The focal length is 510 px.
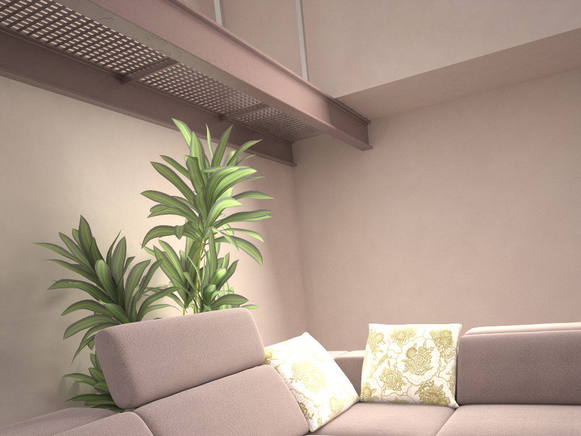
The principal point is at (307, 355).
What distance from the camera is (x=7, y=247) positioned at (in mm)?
2213

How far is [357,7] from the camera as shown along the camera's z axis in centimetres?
330

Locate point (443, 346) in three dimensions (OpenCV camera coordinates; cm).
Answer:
(66, -4, 252)

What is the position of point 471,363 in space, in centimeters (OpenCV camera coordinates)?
(77, 4, 244)

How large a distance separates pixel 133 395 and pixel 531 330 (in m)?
1.85

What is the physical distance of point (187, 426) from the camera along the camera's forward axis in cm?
165

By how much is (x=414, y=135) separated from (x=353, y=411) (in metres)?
2.51

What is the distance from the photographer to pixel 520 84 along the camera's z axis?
3544 mm

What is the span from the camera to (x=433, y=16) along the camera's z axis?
3.10 m

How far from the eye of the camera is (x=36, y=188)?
2334 millimetres

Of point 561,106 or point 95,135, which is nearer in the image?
point 95,135

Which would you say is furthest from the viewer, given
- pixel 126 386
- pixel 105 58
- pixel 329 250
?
pixel 329 250

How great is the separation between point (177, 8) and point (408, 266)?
2490 millimetres

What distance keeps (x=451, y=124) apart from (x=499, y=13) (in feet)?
2.90

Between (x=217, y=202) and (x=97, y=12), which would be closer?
(x=97, y=12)

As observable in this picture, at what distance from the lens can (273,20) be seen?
3.58 meters

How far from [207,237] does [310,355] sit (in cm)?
75

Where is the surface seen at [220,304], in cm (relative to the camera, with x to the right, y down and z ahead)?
(-41, -24, 239)

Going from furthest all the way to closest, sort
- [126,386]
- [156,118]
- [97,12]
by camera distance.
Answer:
[156,118], [97,12], [126,386]

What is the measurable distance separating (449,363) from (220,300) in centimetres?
113

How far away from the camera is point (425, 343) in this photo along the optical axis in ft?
8.34

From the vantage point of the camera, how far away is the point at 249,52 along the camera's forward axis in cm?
262
